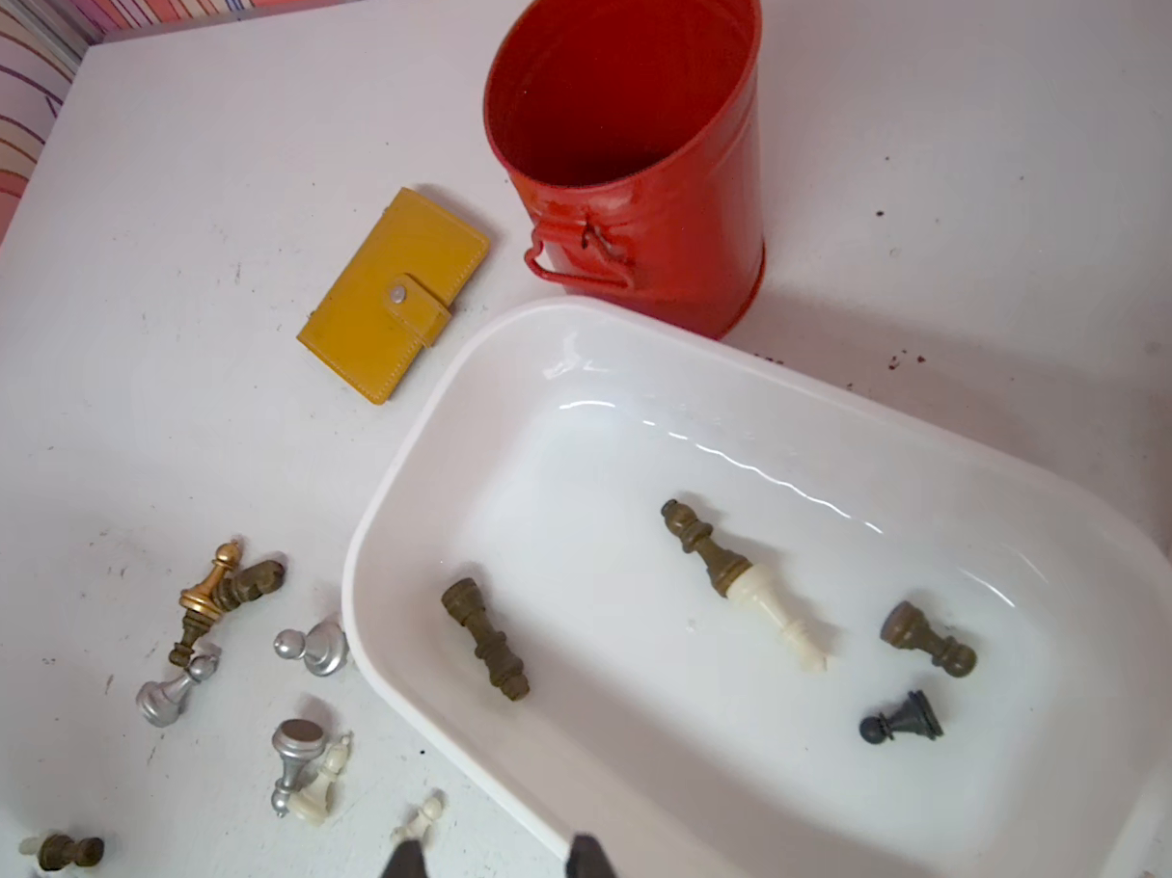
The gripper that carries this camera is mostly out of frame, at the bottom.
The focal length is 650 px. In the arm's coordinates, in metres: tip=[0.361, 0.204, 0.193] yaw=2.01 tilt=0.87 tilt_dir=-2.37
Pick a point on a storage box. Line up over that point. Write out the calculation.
Storage box: pixel (710, 807)
Going straight down, the gripper lands at: (673, 795)
Error right in the picture: about 0.014 m
Error up in the picture: about -0.003 m
Picture right, in the arm's axes = (cos(yaw), sin(yaw)) = (cos(2.01), sin(2.01)) = (-0.425, 0.905)
Picture up, in the arm's axes = (-sin(yaw), cos(yaw)) = (-0.905, -0.425)
Move = error right * picture right + error up * picture up = 0.014 * (-0.425, 0.905) + (-0.003) * (-0.905, -0.425) = (-0.003, 0.014) m
Goal = tip + move = (0.361, 0.204) + (-0.003, 0.014) = (0.358, 0.218) m
Distance to move = sqrt((-0.003)^2 + 0.014^2) = 0.014 m
Lined up before moving (within 0.02 m)? 0.014 < 0.02, so yes
